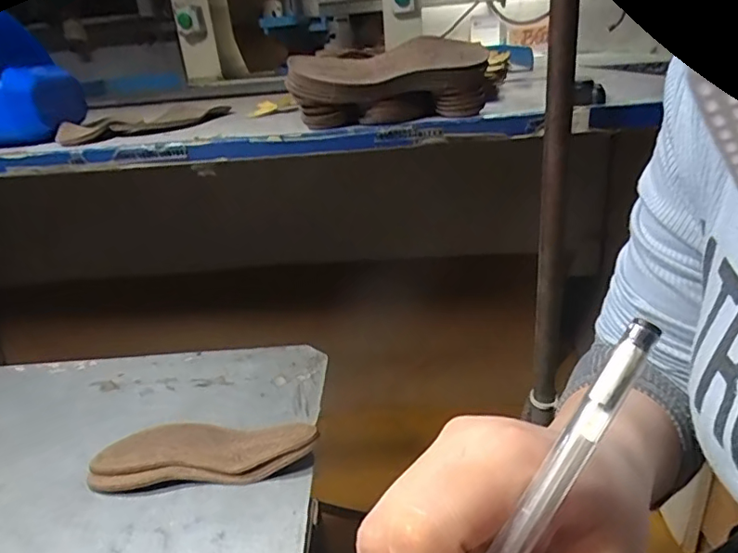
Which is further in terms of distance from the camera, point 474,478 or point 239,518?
point 239,518

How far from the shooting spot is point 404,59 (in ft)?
2.084

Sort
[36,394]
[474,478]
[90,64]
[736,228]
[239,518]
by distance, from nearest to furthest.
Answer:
[474,478], [736,228], [239,518], [36,394], [90,64]

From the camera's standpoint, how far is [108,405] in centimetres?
65.1

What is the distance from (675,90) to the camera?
0.897 feet

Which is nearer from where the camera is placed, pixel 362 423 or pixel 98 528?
pixel 98 528

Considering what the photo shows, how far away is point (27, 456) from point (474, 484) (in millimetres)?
614

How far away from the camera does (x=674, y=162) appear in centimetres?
27.5

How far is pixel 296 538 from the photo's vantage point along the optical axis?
0.450 meters

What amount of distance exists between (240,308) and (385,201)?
0.569 metres

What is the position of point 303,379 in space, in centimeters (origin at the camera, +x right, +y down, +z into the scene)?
(-8.5, 13.3, 66.8)

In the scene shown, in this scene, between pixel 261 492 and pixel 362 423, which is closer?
pixel 261 492

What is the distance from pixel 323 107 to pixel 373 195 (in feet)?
2.029

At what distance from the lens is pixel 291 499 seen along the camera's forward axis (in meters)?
0.492

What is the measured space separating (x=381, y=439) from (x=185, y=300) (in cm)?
66.8

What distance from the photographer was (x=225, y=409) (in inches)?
24.60

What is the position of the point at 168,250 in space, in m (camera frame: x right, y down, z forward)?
(-0.474, -0.062, 1.229)

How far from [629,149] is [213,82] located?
1.338m

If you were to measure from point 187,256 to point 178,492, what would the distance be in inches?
33.15

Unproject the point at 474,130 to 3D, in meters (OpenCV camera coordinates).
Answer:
(0.121, -0.168, 0.598)

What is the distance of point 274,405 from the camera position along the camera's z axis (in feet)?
2.064

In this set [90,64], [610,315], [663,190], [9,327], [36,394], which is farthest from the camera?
[90,64]

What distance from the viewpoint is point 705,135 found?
0.253 metres
